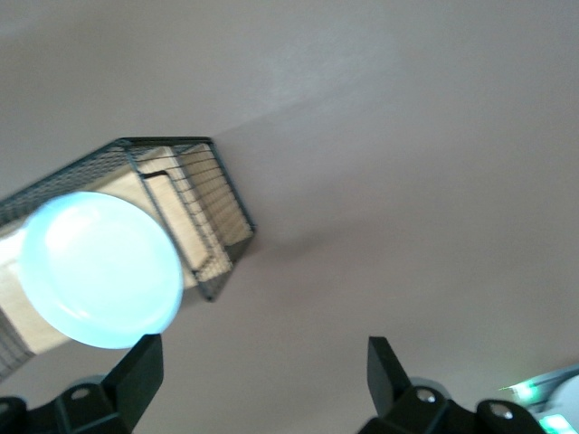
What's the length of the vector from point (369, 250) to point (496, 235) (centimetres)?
About 19.1 cm

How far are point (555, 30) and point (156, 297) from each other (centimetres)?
About 60.7 cm

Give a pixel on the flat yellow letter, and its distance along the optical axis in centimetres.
Not in the image

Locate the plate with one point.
(101, 268)

